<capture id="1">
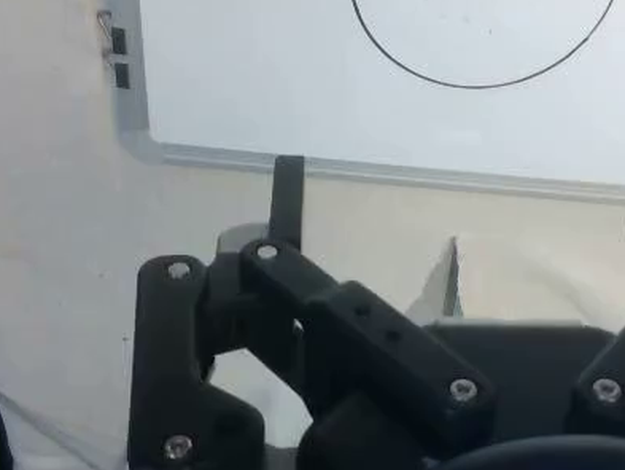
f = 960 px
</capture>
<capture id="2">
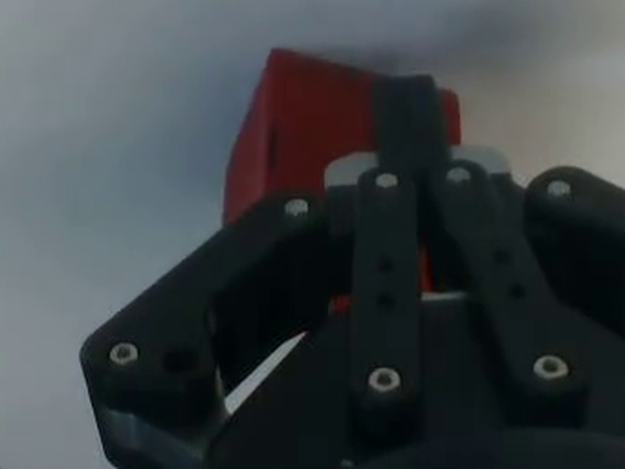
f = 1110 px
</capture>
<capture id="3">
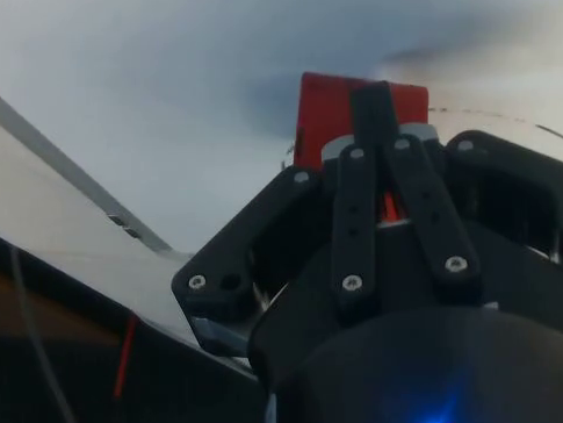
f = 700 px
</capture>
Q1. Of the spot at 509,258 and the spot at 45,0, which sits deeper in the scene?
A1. The spot at 45,0.

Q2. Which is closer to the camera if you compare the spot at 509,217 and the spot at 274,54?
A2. The spot at 509,217.

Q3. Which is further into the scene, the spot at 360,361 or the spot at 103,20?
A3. The spot at 103,20.

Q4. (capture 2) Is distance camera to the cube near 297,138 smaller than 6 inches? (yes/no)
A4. No.

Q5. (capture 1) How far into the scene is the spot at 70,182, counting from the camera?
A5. Roughly 26.8 inches.

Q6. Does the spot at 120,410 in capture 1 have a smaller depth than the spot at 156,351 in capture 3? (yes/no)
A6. Yes.

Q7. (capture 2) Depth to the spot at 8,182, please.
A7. Roughly 13.1 inches.

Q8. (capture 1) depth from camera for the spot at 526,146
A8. Roughly 24.7 inches.

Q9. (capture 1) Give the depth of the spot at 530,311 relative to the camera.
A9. Roughly 28.1 inches.

